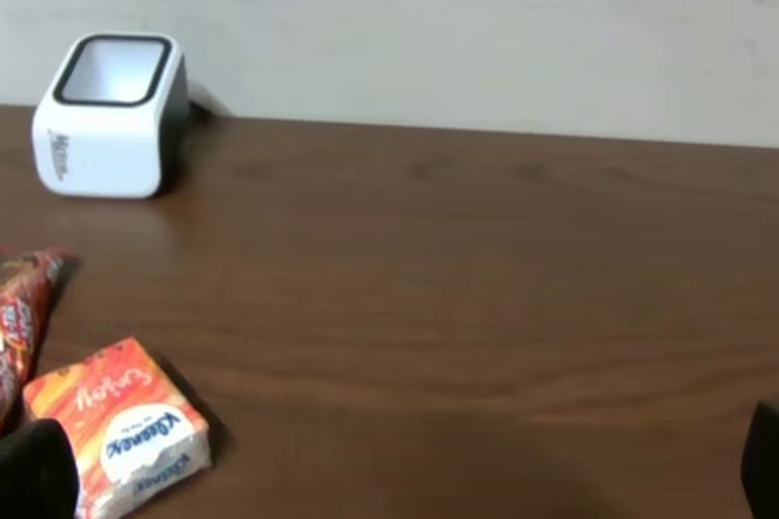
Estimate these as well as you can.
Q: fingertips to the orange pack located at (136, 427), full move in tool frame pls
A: left by 0.103 m, down by 0.108 m, forward by 0.134 m
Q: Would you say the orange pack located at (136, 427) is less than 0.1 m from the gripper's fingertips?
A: no
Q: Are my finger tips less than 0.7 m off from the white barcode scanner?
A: yes
